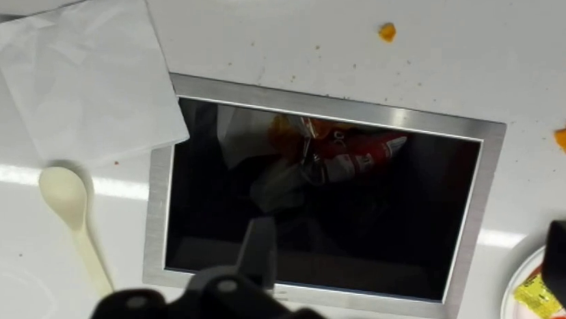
which one is more distant the surface at (x=562, y=293) or the red printed wrapper at (x=361, y=153)
[A] the red printed wrapper at (x=361, y=153) [B] the surface at (x=562, y=293)

A

Estimate, in the real 3D scene, the distance from the surface at (x=372, y=39) to the red printed wrapper at (x=361, y=153).
[A] 0.63 m [B] 1.24 m [C] 2.43 m [D] 0.32 m

D

Camera distance of the surface at (x=173, y=5)?
[A] 0.75 m [B] 0.39 m

B

Quick one: depth of the surface at (x=5, y=61)?
[A] 0.81 m [B] 0.40 m [C] 1.60 m

B

How far away from the viewer does the surface at (x=319, y=37) sit?
[A] 0.40 m [B] 3.66 m [C] 0.83 m [D] 1.75 m

A

